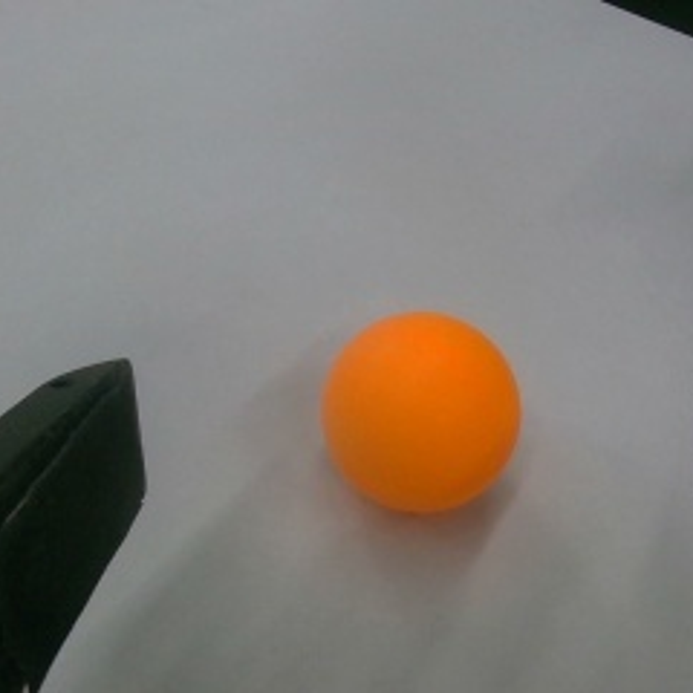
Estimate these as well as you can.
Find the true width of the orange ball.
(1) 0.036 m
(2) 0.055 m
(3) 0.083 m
1
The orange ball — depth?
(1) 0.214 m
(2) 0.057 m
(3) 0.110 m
3
